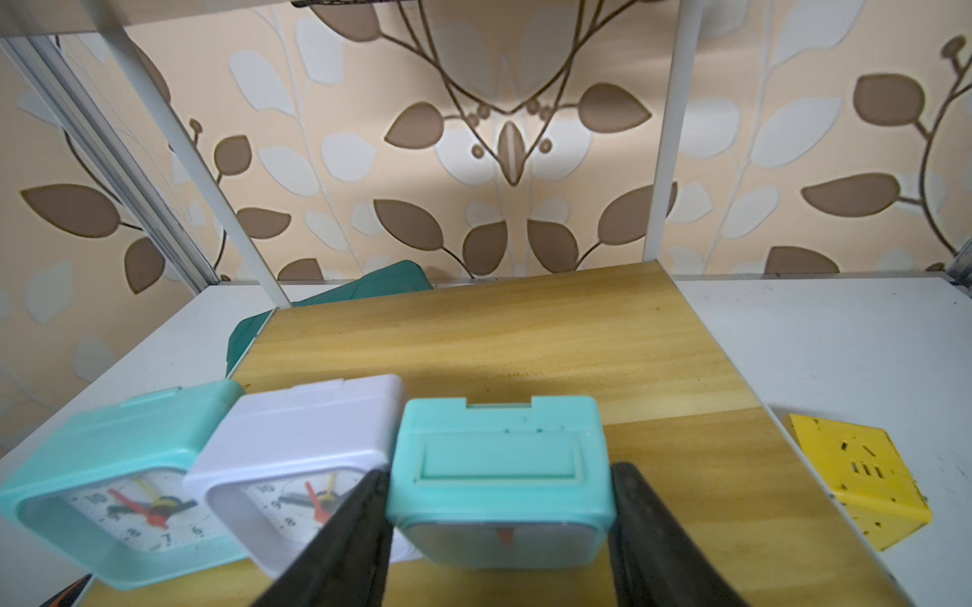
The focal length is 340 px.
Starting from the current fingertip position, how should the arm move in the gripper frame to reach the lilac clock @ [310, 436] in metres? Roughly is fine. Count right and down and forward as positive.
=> -0.06, -0.01, 0.01
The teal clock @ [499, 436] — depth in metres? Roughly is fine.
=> 0.09
